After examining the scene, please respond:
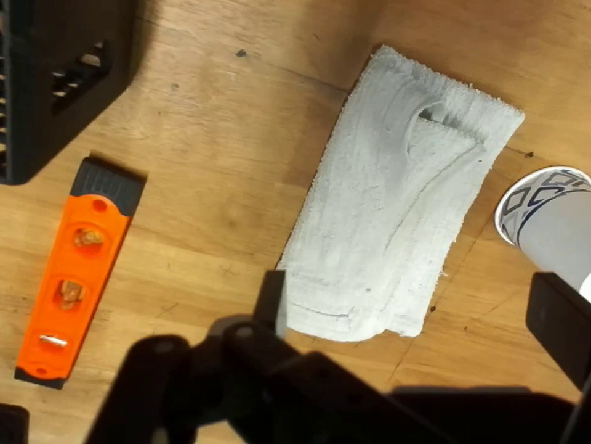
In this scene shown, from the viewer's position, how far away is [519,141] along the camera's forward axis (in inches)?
12.31

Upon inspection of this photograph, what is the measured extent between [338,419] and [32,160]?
0.512 feet

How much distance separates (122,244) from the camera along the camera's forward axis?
0.352 metres

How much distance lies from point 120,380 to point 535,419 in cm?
8.5

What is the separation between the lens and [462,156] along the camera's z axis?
0.937 ft

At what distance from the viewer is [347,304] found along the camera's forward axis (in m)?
0.358

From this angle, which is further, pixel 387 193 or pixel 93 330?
pixel 93 330

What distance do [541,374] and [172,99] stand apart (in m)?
0.427

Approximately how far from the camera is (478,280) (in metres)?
0.378

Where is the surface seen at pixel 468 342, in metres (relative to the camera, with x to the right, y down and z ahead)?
(0.163, 0.114, 0.416)

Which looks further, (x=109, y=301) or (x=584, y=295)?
(x=109, y=301)

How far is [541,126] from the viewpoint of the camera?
0.307 m

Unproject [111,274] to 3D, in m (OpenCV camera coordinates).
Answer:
(-0.144, 0.041, 0.365)

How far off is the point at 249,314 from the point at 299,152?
0.153 m

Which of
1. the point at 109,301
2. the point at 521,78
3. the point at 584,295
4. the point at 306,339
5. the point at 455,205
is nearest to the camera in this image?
the point at 584,295

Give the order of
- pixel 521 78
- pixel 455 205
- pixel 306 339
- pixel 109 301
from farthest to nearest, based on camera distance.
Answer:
pixel 306 339 > pixel 109 301 > pixel 455 205 > pixel 521 78

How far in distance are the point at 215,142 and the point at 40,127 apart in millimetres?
142

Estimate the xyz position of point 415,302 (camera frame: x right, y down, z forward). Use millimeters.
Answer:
(99, 66, 366)

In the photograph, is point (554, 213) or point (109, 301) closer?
point (554, 213)

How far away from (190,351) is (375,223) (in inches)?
9.01

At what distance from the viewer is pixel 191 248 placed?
14.00 inches

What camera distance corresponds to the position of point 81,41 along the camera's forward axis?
0.646ft

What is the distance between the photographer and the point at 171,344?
110 mm
